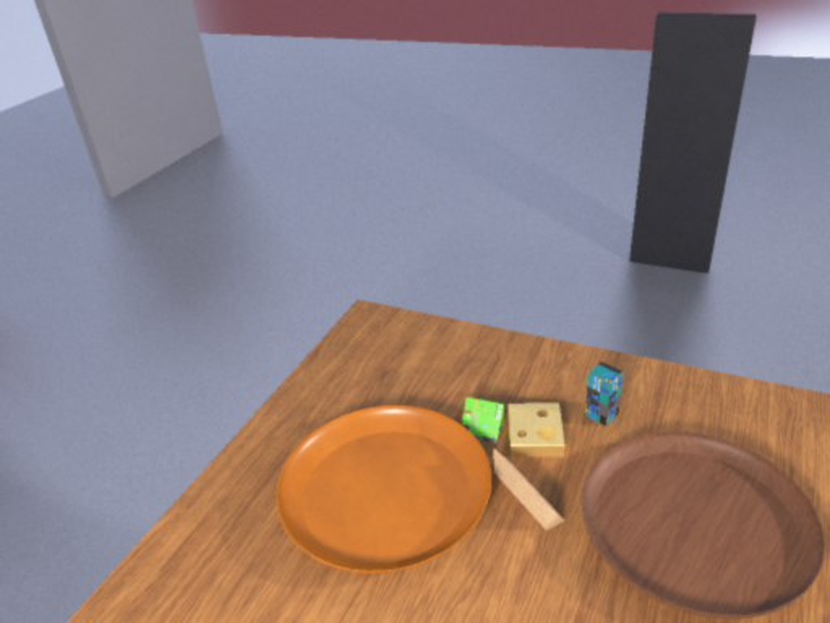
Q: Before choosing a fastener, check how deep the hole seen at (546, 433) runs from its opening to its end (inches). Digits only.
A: 0.3
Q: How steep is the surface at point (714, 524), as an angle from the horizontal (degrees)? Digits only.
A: 0
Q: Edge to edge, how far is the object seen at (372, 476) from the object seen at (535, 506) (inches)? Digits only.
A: 0.3
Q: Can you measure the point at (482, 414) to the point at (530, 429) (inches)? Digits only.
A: 2.7
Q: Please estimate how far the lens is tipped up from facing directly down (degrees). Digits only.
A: 55
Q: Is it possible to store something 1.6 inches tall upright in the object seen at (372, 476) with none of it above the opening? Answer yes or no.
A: no
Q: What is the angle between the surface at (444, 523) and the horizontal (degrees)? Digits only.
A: 1
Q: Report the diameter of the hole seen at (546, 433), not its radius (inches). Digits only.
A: 0.9
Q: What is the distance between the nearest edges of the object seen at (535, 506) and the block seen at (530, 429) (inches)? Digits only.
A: 0.5
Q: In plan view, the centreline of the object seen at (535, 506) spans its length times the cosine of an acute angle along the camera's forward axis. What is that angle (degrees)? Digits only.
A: 26
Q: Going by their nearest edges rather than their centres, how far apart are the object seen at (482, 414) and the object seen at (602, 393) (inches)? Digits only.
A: 4.5
